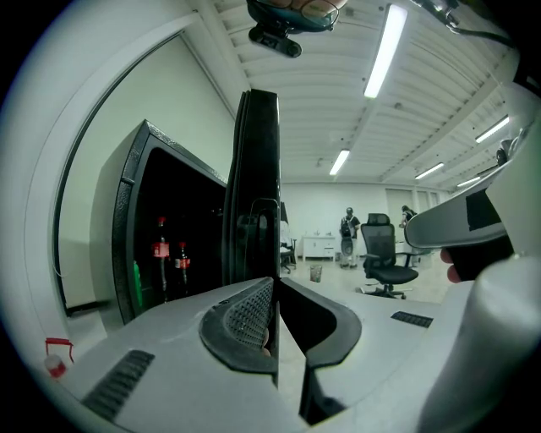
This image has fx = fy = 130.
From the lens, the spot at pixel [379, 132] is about 2.00 meters away.
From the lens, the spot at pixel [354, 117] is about 1.81 meters away.
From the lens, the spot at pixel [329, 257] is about 3.81 meters away.
